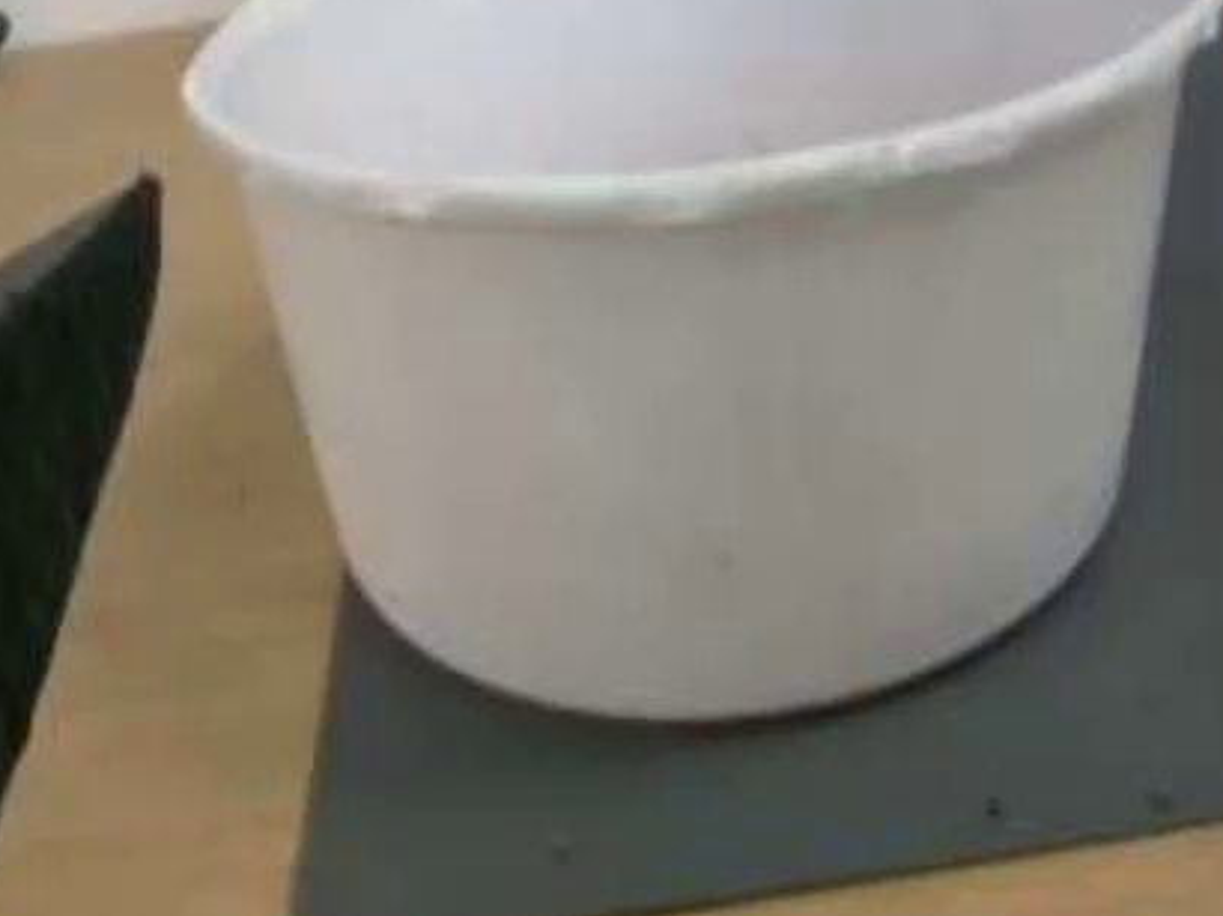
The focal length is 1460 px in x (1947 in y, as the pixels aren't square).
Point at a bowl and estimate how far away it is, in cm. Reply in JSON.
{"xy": [723, 273], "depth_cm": 23.3}
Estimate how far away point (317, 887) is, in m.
0.26
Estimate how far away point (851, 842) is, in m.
0.25
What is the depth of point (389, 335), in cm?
25.9
